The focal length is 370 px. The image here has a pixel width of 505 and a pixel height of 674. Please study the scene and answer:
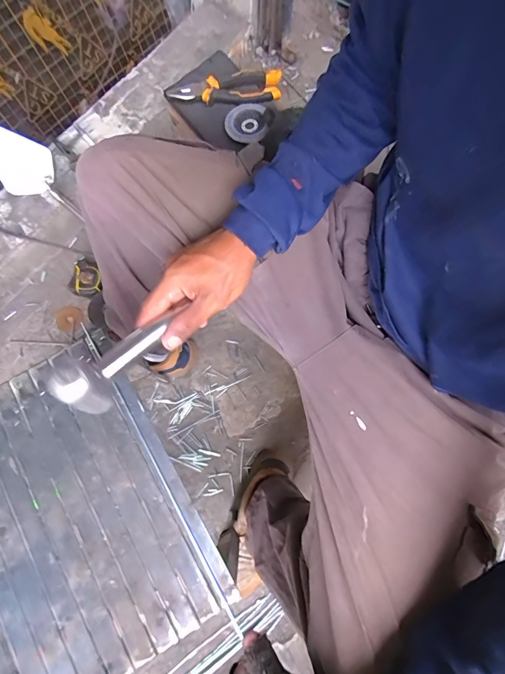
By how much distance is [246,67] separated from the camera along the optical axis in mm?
1026

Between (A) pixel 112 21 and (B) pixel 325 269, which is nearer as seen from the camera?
(B) pixel 325 269

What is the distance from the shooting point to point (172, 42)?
0.96 m

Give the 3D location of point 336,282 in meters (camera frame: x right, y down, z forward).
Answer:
(0.095, -0.062, 0.420)

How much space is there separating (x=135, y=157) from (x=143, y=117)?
1.939 feet

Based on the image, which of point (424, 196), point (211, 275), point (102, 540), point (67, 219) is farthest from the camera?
point (67, 219)

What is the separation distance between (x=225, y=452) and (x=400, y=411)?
0.51 m

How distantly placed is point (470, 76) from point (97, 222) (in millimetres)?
434

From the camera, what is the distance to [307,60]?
103.7 cm

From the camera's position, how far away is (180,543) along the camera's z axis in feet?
1.34

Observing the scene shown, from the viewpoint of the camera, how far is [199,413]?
0.83 meters

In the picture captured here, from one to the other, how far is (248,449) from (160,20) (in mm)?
1144

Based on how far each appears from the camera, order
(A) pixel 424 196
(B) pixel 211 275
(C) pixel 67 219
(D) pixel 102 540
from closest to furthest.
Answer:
(A) pixel 424 196, (B) pixel 211 275, (D) pixel 102 540, (C) pixel 67 219

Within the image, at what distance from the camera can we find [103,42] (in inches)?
36.62

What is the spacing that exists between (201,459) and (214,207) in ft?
1.85

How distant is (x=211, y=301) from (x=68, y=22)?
0.94 metres

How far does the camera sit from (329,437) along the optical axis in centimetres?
39.4

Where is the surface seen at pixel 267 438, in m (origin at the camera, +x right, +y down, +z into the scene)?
(0.033, 0.224, 0.819)

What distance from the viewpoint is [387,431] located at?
0.38 metres

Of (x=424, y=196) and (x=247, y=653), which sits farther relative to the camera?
(x=247, y=653)

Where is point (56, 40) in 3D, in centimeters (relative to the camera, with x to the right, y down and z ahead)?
(-45.4, -68.8, 85.7)

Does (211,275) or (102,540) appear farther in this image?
(102,540)

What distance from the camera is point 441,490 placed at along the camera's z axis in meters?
0.36
